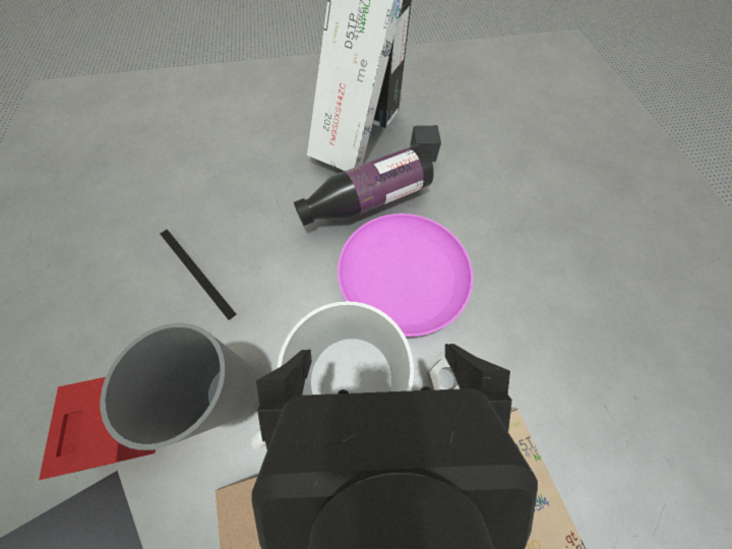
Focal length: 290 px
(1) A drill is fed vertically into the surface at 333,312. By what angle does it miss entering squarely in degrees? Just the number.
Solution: 89
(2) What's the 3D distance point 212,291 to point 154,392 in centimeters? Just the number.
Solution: 13.0
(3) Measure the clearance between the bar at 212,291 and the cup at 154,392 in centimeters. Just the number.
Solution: 4.6
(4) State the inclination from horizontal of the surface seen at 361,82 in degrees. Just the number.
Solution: 58
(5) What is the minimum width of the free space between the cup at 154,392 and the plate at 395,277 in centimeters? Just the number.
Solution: 10.9
